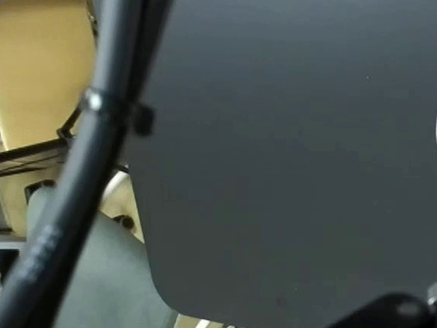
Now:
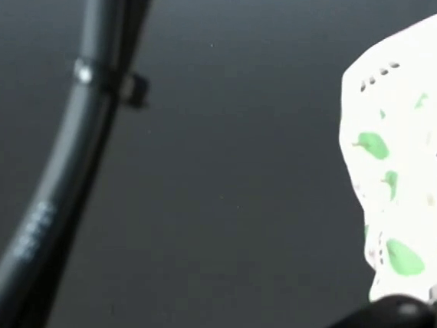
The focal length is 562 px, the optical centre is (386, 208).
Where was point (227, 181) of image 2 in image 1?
[379, 190]
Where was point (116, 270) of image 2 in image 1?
[282, 265]
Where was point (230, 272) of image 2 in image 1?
[381, 266]
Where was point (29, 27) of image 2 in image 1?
[210, 68]
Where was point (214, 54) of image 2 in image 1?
[369, 85]
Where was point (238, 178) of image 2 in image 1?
[390, 187]
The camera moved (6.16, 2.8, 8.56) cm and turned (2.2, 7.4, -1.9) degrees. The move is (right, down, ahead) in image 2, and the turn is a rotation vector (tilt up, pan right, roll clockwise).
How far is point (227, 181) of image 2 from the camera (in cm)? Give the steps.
Same point in image 1: (379, 190)
Lens distortion: small
Without the rotation = (379, 190) rotated by (-2.2, -7.4, 1.9) degrees = (306, 210)
Parallax in x = 306 - 227 = 79 px
Pixels from centre = 306 - 386 = -80 px
Depth = (focal length · move right - pixels from centre · move ahead) / parallax = (562 · 6.16 - (-80) · 8.56) / 79 = (3461.92 - (-684.8)) / 79 = 4146.72 / 79 = 52.5 cm
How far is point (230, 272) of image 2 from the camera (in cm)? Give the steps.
Same point in image 1: (381, 266)
Lens distortion: small
Without the rotation = (381, 266) rotated by (-2.2, -7.4, 1.9) degrees = (305, 287)
Parallax in x = 305 - 230 = 75 px
Pixels from centre = 305 - 386 = -81 px
Depth = (focal length · move right - pixels from centre · move ahead) / parallax = (562 · 6.16 - (-81) · 8.56) / 75 = (3461.92 - (-693.36)) / 75 = 4155.28 / 75 = 55.4 cm
